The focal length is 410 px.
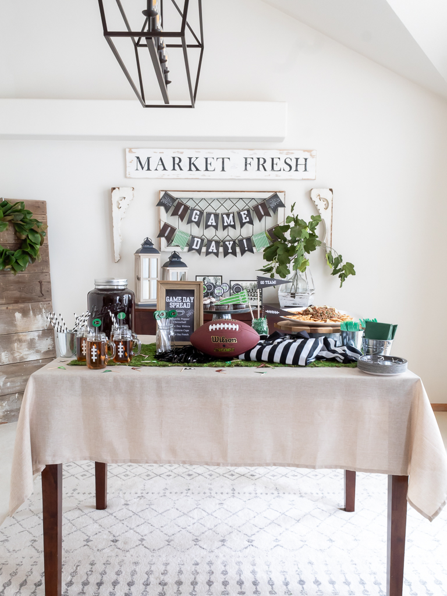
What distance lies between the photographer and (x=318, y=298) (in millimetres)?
3623

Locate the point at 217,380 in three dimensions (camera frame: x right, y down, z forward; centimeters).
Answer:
(-2, 28, 138)

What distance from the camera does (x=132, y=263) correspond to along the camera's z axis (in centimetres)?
363

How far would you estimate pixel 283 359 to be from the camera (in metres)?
1.51

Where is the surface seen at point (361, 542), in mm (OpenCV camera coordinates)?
(610, 1082, 1827)

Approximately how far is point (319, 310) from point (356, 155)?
2080 millimetres

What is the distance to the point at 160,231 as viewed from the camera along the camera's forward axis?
3.55m

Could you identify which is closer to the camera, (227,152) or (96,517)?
(96,517)

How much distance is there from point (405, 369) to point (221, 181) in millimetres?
2567

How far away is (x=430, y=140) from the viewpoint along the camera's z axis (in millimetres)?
3496

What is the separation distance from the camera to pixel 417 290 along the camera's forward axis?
360 cm

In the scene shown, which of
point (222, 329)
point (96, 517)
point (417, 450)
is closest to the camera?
point (417, 450)

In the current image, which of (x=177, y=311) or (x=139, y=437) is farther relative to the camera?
(x=177, y=311)

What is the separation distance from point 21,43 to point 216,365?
356 centimetres

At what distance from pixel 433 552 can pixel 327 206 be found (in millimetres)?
2580

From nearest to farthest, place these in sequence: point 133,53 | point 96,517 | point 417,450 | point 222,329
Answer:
point 417,450
point 222,329
point 96,517
point 133,53

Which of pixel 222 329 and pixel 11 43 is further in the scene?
pixel 11 43

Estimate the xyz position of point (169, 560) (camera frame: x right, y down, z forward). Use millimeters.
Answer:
(-222, 1084, 1701)

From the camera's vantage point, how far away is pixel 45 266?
347 cm

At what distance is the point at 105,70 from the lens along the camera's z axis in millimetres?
3521

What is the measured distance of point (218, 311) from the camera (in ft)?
5.77

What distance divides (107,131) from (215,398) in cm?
285

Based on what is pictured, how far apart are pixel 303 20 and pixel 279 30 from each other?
20 centimetres
